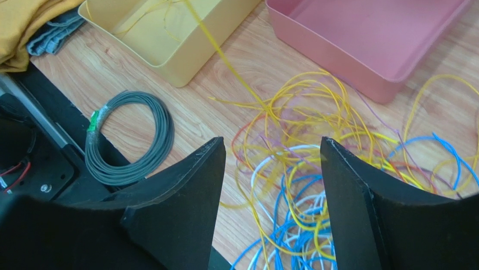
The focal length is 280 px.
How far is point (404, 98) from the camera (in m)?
0.317
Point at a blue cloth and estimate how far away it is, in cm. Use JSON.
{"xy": [46, 41], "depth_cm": 43.1}
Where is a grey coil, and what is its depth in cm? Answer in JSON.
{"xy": [112, 175], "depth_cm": 33.0}
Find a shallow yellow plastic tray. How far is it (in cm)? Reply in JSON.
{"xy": [175, 52], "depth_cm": 32.2}
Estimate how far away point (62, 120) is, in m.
0.395
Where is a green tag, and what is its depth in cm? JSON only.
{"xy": [95, 113], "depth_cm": 36.6}
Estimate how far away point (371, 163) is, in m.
0.294
